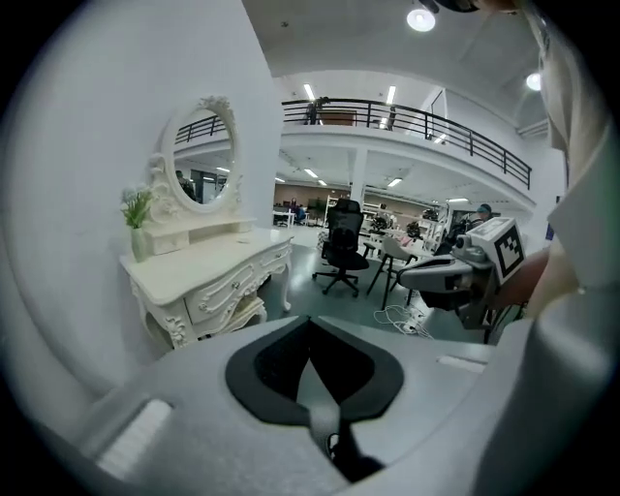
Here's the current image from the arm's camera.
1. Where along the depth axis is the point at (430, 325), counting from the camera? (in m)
Roughly 1.28 m
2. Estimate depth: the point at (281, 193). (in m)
Roughly 5.03 m
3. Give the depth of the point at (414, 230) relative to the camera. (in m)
Roughly 2.96 m
